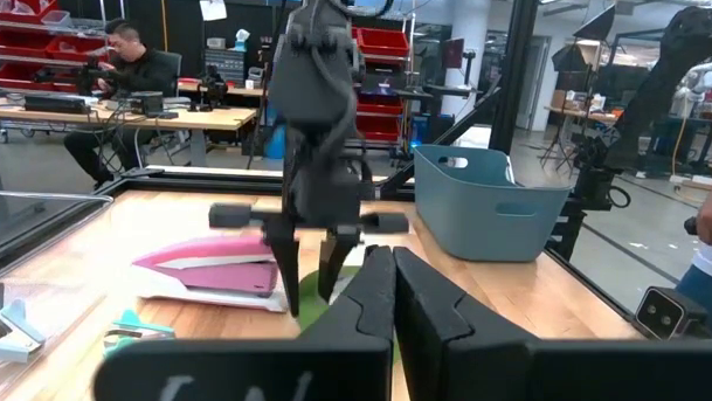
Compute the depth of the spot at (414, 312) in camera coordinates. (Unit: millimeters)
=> The camera is 77 millimeters from the spot at (414, 312).
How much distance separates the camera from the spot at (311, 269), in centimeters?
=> Maybe 49.4 centimeters.
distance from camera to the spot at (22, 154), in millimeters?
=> That's 3649 millimeters.
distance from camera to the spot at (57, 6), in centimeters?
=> 425.9 centimeters or so.
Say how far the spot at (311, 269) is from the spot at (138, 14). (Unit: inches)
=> The distance is about 202.0 inches.
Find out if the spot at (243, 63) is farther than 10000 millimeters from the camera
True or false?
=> false
